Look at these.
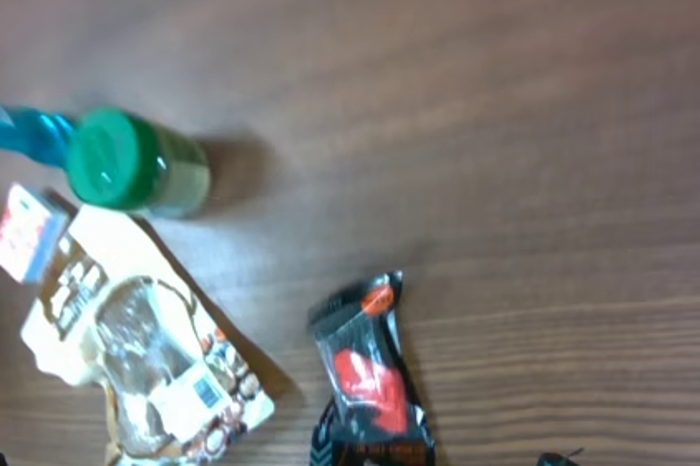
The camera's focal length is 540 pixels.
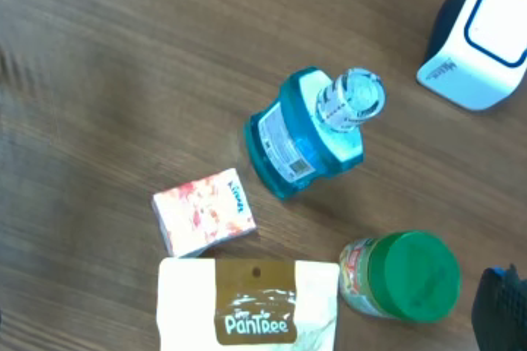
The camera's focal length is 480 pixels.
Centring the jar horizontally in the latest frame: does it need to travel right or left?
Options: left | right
left
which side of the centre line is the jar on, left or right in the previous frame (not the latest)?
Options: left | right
left
